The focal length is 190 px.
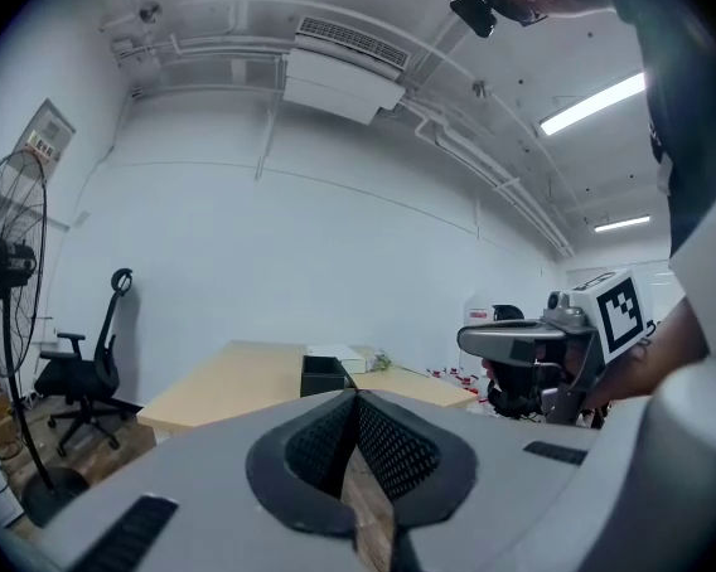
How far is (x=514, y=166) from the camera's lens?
1.75m

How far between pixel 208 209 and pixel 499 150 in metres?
2.94

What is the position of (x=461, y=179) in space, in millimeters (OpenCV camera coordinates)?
(1422, -1477, 2263)

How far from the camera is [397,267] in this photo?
172.8 cm

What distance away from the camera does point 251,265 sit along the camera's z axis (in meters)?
1.29

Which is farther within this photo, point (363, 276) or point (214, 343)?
point (363, 276)

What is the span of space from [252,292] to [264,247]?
350 millimetres

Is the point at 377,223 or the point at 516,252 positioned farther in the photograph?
the point at 516,252

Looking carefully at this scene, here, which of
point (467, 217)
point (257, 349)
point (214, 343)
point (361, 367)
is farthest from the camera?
point (467, 217)

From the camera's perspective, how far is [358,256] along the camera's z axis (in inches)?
62.97

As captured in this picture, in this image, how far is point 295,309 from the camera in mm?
1372

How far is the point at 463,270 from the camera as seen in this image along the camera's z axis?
2.06m

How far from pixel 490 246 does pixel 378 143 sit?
1967mm

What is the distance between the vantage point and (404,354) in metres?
1.67

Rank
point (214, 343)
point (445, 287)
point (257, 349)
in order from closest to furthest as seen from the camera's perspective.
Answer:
point (257, 349) < point (214, 343) < point (445, 287)

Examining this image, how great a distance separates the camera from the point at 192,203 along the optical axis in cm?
113.8

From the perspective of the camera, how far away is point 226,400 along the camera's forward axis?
398mm

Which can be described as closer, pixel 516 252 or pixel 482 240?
pixel 482 240

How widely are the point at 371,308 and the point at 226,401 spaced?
4.248 feet

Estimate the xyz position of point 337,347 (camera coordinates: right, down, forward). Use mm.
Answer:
(-118, 348, 1042)

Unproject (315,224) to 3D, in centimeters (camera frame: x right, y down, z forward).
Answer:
(-34.1, -50.0, 149.4)

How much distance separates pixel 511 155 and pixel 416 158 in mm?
1145

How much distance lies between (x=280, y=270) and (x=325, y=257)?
366 mm
